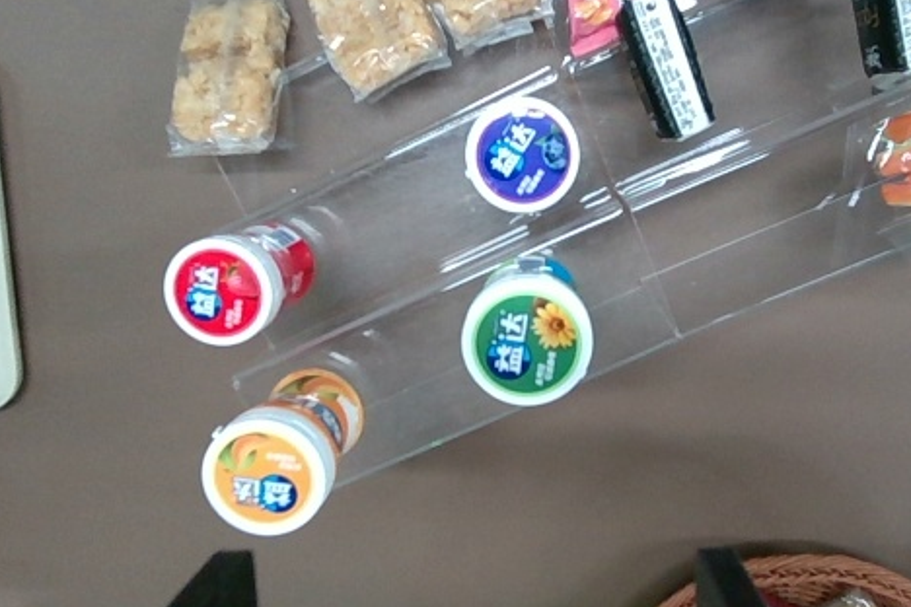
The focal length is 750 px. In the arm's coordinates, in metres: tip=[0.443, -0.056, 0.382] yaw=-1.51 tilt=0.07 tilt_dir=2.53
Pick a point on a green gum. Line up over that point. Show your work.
Green gum: at (526, 337)
Where the gripper would land: (524, 357)
Offset right in the picture ≈ 0.001 m
Offset up in the picture ≈ 0.009 m
Picture right, in the arm's axes = (cos(yaw), sin(yaw)) = (cos(-1.51), sin(-1.51)) = (0.061, -0.998)
Picture up, in the arm's axes = (-sin(yaw), cos(yaw)) = (0.998, 0.061)
Move = offset right × picture right + offset up × picture up = 0.001 × (0.061, -0.998) + 0.009 × (0.998, 0.061) = (0.009, 0.000) m
Goal = tip + move = (0.443, -0.056) + (0.009, 0.000) = (0.452, -0.056) m
Distance to move = √(0.009² + 0.000²) = 0.009 m
Lined up already (within 0.02 m)? 0.009 < 0.02, so yes
